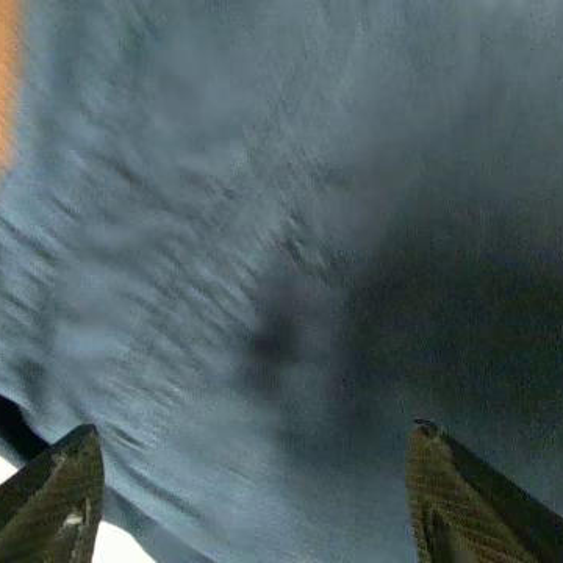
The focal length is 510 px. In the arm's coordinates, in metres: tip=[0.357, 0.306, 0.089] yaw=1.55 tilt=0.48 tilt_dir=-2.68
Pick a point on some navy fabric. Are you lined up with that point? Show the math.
Navy fabric: pixel (368, 216)
Going straight down, the gripper lands at: (312, 370)
Offset right in the image ~ 0.020 m
Offset up in the image ~ 0.056 m
Image right, in the arm's axes = (cos(yaw), sin(yaw)) = (cos(1.55), sin(1.55)) = (0.021, 1.000)
Image up, in the arm's axes = (-sin(yaw), cos(yaw)) = (-1.000, 0.021)
Move = offset right * image right + offset up * image up = 0.020 * (0.021, 1.000) + 0.056 * (-1.000, 0.021) = (-0.056, 0.021) m
Target = tip + move = (0.357, 0.306) + (-0.056, 0.021) = (0.301, 0.327) m
Length of the move = sqrt((-0.056)**2 + 0.021**2) = 0.060 m
Lined up (within 0.02 m)? 0.060 >= 0.02, so no
